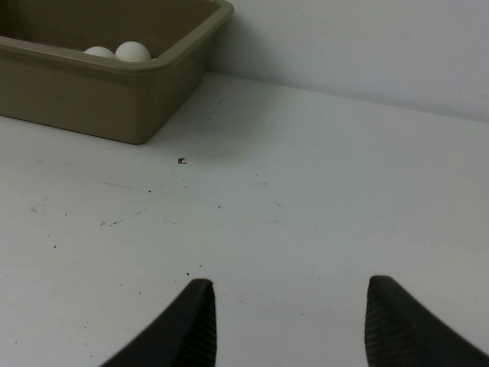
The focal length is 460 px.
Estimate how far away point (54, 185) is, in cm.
38.1
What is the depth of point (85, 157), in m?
0.416
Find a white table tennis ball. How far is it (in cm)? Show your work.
Location: (132, 52)
Edges: (116, 51), (148, 51)
Size in the image = 148 - 116 = 32 px
Physical size ~ 3.5 cm
Depth = focal length * physical size / size in the image = 460 * 3.5 / 32 = 50.3 cm
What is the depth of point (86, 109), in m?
0.420
